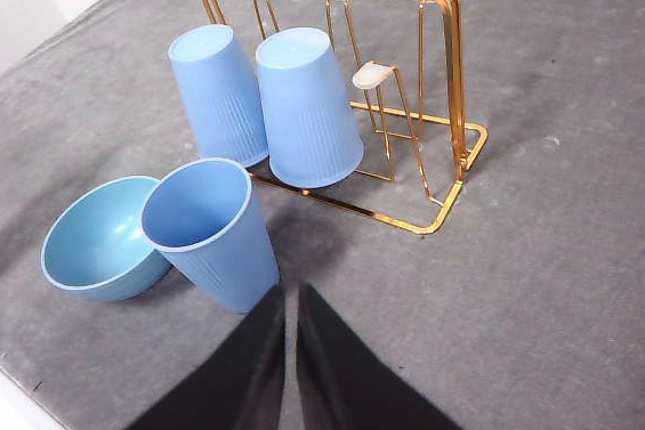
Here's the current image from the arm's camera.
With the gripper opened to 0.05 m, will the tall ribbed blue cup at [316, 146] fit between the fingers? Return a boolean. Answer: false
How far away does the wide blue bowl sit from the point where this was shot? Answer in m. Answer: 0.474 m
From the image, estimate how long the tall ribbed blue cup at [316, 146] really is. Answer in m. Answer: 0.124 m
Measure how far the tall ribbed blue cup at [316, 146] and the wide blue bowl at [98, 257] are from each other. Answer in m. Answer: 0.232 m
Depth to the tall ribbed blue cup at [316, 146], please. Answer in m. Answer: 0.398 m
